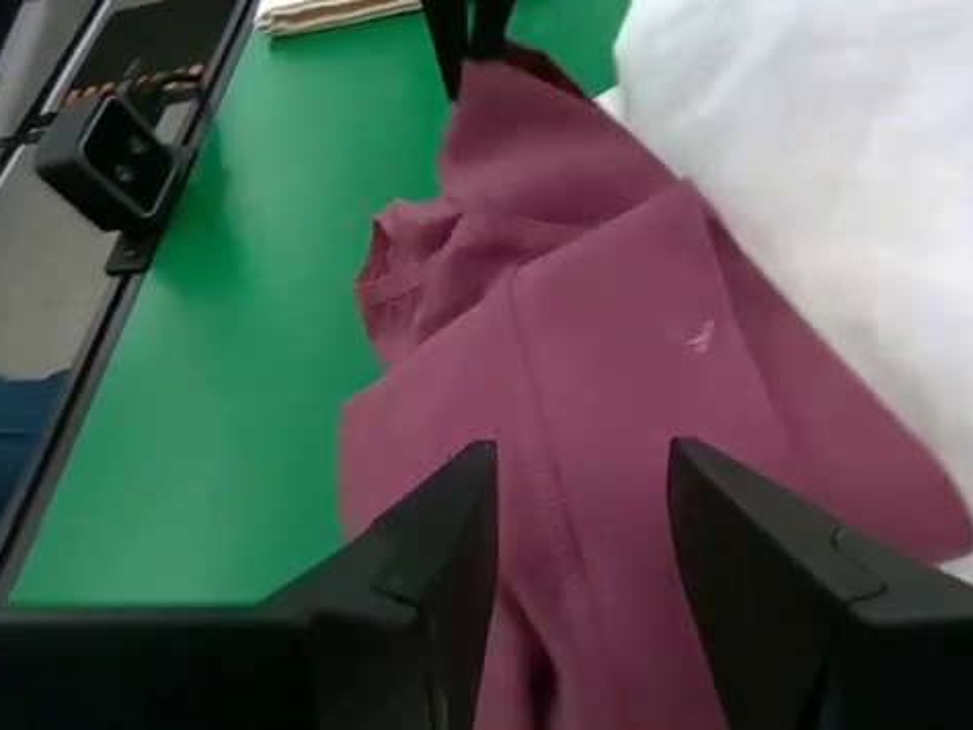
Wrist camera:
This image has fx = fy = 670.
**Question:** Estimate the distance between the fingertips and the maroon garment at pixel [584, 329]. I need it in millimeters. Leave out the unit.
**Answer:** 50

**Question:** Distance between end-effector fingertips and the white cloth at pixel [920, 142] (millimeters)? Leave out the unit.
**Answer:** 138

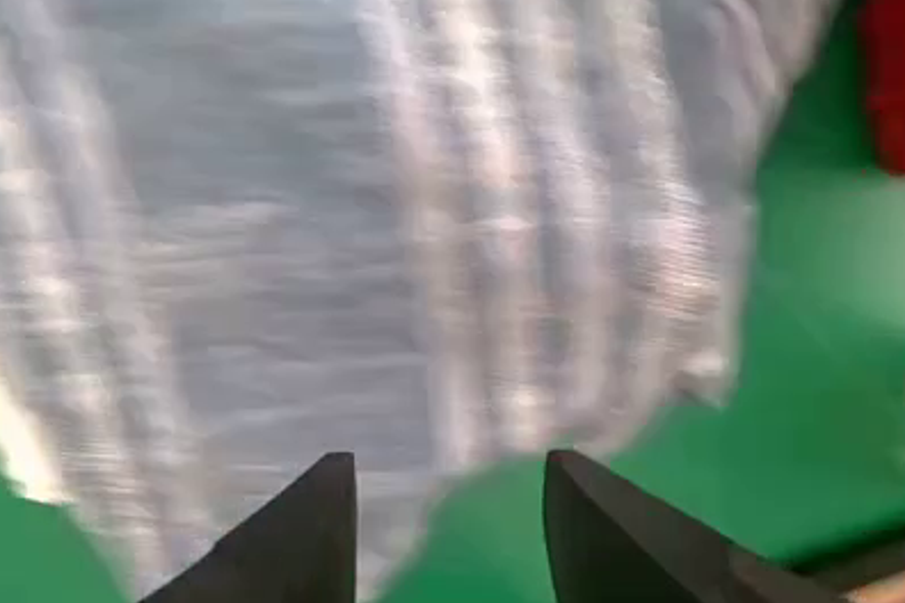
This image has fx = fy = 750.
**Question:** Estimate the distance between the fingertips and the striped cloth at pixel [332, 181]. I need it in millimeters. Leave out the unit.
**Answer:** 78

